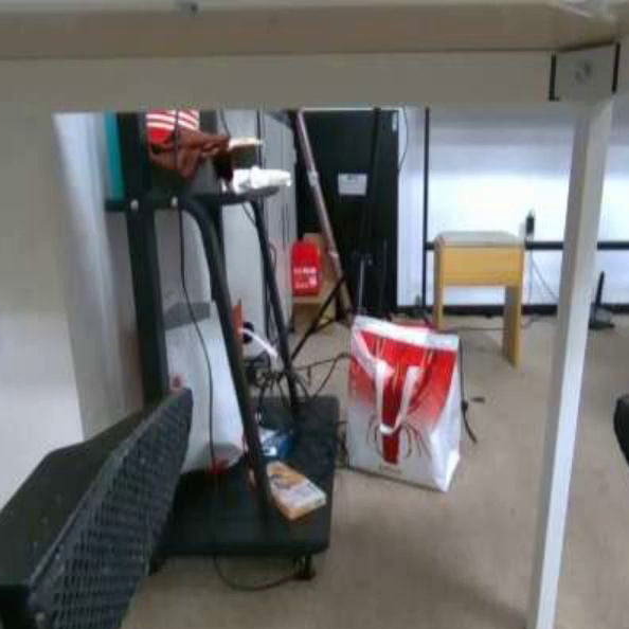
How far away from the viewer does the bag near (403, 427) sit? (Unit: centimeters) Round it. 132
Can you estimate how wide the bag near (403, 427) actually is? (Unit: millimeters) 291
